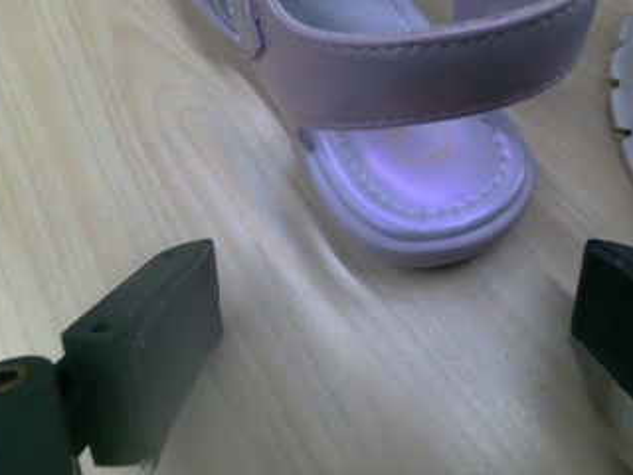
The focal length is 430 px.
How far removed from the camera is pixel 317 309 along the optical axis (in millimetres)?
104

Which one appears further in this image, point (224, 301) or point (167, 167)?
point (167, 167)

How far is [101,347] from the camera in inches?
2.29

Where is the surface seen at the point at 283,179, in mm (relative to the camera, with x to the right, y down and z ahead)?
(-9, -17, 123)

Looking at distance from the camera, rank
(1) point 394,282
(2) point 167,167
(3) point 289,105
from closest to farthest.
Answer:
(3) point 289,105 → (1) point 394,282 → (2) point 167,167

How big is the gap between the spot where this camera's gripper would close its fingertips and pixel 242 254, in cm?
3.9

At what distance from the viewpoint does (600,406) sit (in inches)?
3.42

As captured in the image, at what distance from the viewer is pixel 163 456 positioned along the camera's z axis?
92 millimetres

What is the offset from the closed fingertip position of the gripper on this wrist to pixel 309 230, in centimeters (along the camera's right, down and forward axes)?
(-2.1, -0.8, 0.4)

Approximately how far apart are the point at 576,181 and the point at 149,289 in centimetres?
11.0

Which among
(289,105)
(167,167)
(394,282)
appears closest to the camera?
(289,105)

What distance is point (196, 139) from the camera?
13.3 centimetres

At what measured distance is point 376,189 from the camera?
102 mm

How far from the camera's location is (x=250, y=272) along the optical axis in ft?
0.362

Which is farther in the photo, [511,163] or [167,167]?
[167,167]

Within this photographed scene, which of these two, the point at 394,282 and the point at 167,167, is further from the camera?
the point at 167,167

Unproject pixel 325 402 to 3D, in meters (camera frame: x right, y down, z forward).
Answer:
(0.002, 0.036, 0.094)

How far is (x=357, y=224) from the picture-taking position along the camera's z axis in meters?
0.100

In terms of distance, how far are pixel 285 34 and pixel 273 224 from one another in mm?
53

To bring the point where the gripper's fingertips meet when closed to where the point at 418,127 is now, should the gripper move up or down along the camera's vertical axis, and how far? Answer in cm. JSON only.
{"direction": "up", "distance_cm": 3.4}

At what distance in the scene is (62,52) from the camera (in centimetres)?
15.8

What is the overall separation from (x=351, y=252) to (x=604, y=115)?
0.295ft

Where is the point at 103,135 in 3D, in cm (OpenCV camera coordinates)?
(-6.4, -3.1, 13.7)

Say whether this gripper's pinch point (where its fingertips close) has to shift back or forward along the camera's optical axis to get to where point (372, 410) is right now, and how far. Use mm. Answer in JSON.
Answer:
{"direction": "back", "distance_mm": 19}

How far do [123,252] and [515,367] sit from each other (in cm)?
10.1

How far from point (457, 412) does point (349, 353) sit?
2.7 cm
